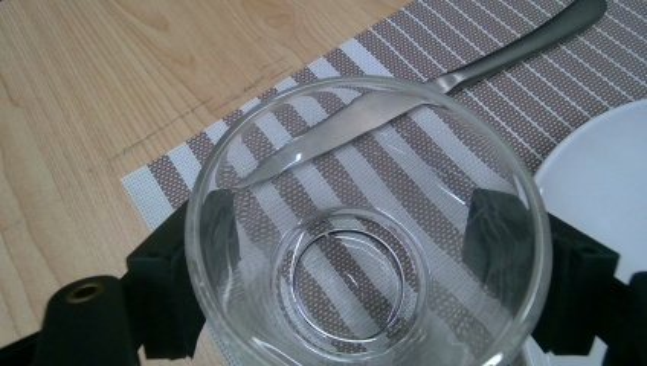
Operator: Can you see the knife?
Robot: yes
